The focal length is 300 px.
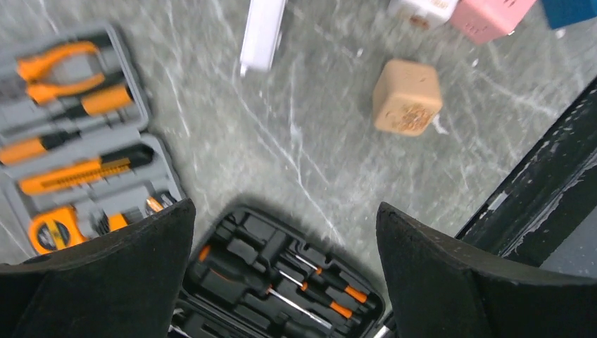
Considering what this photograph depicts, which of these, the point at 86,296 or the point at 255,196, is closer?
the point at 86,296

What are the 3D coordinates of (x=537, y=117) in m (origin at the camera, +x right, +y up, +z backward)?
(0.307, 0.068, -0.384)

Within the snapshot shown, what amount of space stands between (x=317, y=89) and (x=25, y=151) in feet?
1.146

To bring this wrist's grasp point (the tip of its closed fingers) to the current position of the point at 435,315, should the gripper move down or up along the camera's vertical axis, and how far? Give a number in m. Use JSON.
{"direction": "down", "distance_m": 0.023}

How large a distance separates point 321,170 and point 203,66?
7.50 inches

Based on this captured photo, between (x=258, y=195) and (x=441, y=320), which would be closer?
(x=441, y=320)

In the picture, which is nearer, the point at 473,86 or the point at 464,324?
the point at 464,324

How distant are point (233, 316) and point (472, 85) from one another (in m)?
0.424

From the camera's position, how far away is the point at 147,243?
0.101m

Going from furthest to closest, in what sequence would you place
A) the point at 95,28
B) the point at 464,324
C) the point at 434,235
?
the point at 95,28, the point at 434,235, the point at 464,324

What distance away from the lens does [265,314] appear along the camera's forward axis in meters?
0.407

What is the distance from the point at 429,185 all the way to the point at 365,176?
0.087 meters

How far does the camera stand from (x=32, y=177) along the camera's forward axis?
354mm

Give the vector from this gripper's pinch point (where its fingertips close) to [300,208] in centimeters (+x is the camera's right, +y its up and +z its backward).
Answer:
(1.0, -3.1, -25.0)

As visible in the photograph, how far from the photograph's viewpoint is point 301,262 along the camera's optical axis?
0.389m

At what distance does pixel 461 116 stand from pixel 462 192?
101 millimetres

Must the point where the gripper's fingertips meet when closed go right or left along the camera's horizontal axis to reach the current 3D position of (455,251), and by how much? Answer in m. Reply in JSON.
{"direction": "right", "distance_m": 0.051}

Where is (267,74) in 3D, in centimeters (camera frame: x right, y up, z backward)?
(-3.7, 11.5, -36.4)

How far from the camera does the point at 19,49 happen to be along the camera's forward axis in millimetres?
326

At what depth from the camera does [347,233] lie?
0.409 m

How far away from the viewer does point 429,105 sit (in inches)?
11.92

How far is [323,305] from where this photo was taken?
0.404 m

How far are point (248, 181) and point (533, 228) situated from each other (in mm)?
392

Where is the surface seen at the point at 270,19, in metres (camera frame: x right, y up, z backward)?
(-0.025, 0.138, -0.275)

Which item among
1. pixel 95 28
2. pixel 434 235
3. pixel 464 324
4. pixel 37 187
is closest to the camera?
pixel 464 324

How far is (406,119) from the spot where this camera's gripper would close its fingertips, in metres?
0.223

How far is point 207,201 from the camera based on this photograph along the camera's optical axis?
0.393 m
